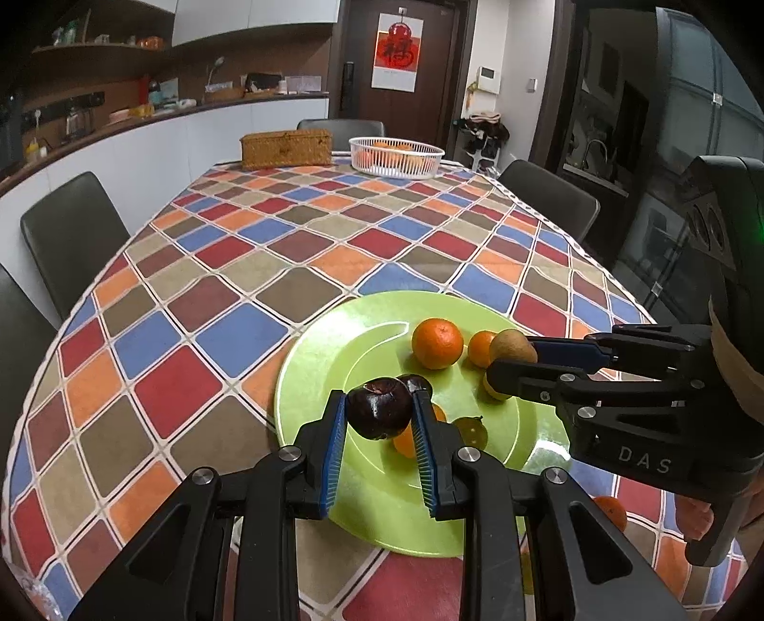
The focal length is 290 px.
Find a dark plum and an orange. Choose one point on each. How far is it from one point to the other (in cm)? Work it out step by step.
Dark plum: at (380, 406), depth ~ 10.7 cm
Orange: at (436, 339), depth ~ 21.0 cm
Gap across the image ~ 4.5 cm
Depth gap = 21.0 - 10.7 = 10.3 cm
Total distance = sqrt(gap across the image**2 + depth gap**2) = sqrt(4.5**2 + 10.3**2) = 11.2 cm
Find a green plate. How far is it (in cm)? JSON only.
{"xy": [362, 341], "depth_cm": 23.3}
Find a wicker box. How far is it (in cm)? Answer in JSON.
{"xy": [298, 147], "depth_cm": 67.0}
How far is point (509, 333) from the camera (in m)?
0.156
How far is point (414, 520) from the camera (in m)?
0.134
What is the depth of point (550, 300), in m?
0.334
